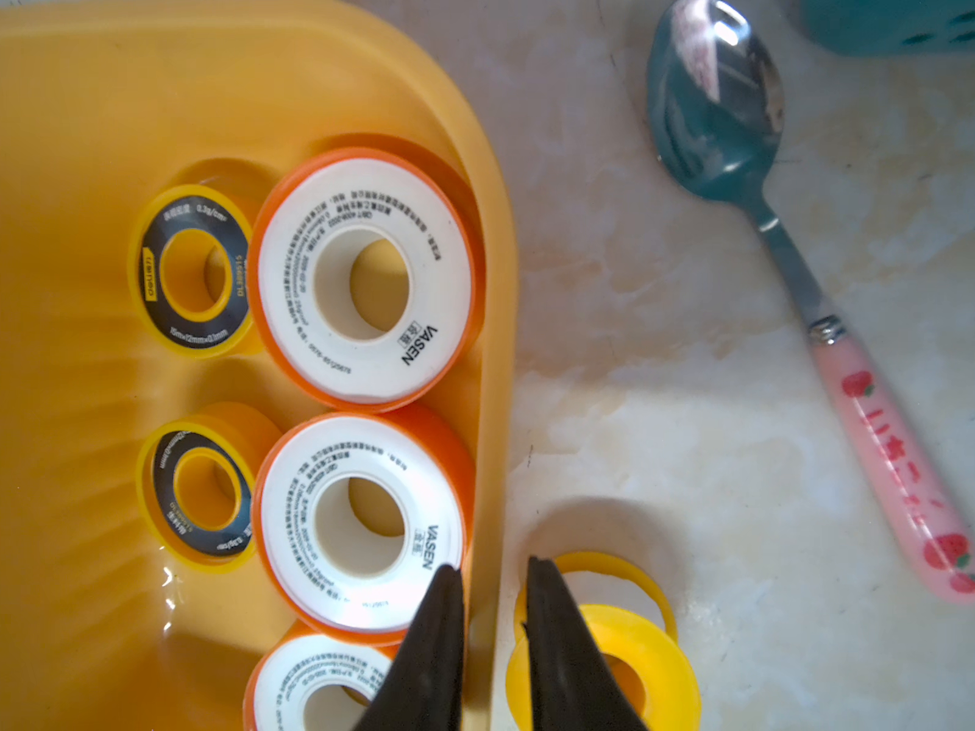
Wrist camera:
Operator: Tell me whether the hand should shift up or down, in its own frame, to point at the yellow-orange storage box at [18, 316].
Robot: You'd move up.
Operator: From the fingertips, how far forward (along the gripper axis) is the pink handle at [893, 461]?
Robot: Roughly 3.1cm.
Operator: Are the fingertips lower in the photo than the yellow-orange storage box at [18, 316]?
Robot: Yes.
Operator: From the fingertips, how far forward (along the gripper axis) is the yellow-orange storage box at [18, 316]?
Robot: Roughly 6.1cm.
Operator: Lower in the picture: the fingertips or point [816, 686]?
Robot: In the picture, point [816, 686] appears lower than the fingertips.
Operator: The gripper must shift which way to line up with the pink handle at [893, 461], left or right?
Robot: Should be right.
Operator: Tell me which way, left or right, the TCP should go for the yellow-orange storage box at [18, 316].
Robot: Left, no doubt.
